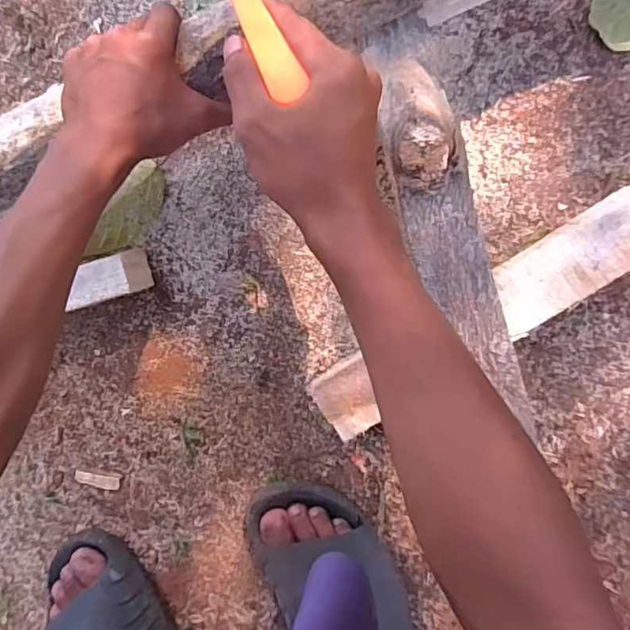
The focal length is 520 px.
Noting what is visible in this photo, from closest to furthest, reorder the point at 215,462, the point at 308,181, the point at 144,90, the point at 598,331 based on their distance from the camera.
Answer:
1. the point at 308,181
2. the point at 144,90
3. the point at 598,331
4. the point at 215,462

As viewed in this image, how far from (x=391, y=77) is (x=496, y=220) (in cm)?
16.5

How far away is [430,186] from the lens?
0.397m

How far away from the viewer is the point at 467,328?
0.426 meters

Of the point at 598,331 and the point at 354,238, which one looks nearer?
the point at 354,238

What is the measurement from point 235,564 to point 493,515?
0.359 meters

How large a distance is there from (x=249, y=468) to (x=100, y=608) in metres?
0.186

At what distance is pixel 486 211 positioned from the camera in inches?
18.73

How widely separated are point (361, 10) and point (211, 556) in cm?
52.4

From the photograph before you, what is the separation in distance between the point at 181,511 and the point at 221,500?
1.75 inches

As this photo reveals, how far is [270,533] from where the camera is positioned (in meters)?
0.515

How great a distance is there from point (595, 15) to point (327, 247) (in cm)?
36.2

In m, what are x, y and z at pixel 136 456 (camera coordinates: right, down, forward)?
(-0.187, 0.139, 0.552)

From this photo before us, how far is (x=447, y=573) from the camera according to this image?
0.303 meters

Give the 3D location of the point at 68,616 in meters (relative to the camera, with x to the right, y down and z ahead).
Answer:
(-0.244, 0.286, 0.542)

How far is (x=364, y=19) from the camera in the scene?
0.369 metres

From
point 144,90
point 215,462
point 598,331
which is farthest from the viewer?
point 215,462

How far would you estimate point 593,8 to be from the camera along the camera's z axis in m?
0.440

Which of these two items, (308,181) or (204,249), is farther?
(204,249)

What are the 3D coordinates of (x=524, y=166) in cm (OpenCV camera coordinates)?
(18.4, -13.7, 46.6)

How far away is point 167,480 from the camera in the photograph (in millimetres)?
553

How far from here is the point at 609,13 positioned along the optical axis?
1.435 ft
